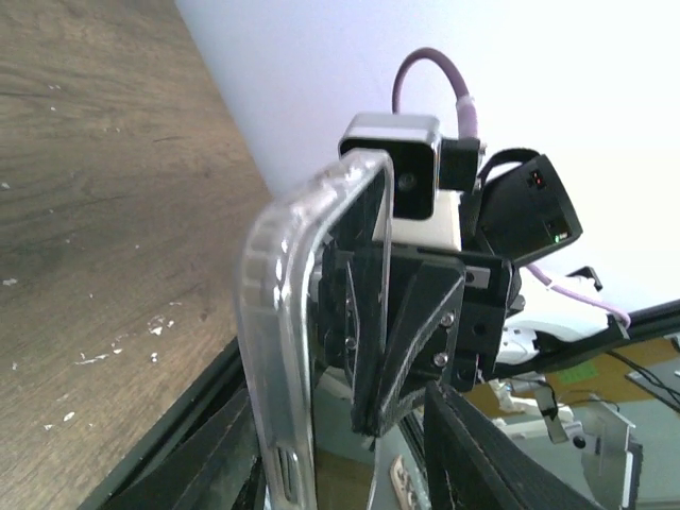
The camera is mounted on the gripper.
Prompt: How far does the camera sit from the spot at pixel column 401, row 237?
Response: 21.3cm

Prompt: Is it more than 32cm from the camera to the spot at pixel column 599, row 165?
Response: yes

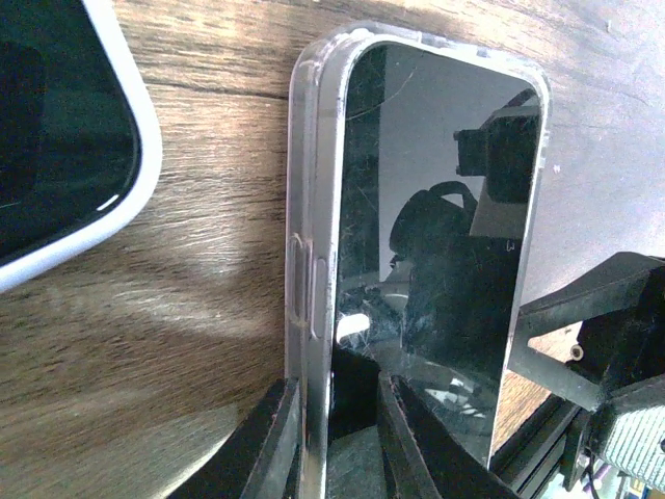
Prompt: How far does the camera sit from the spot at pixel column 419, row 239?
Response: 9.3cm

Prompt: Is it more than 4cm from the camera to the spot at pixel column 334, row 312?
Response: yes

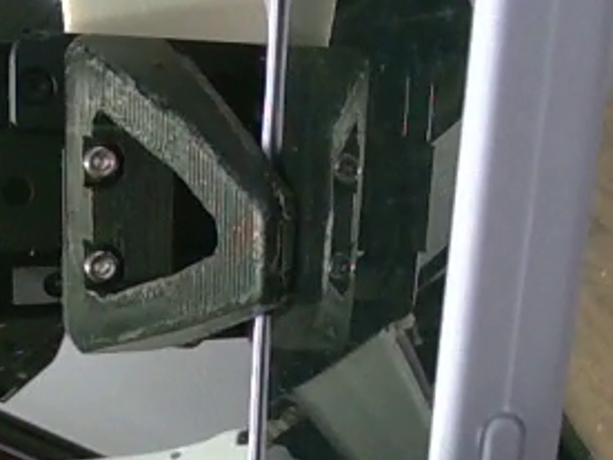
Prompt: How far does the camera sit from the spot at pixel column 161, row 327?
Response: 15.8cm

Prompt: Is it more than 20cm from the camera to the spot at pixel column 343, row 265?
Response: no

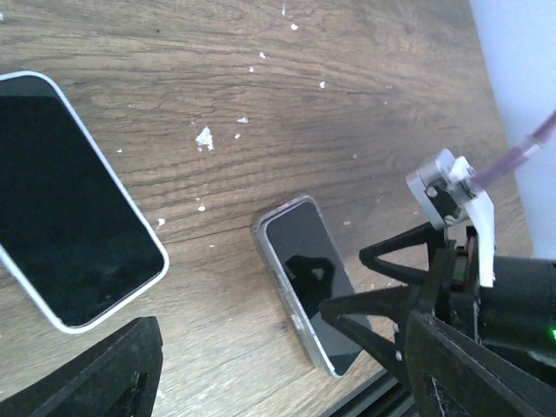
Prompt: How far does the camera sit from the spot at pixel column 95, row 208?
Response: 21.3cm

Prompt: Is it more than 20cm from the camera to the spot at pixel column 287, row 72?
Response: yes

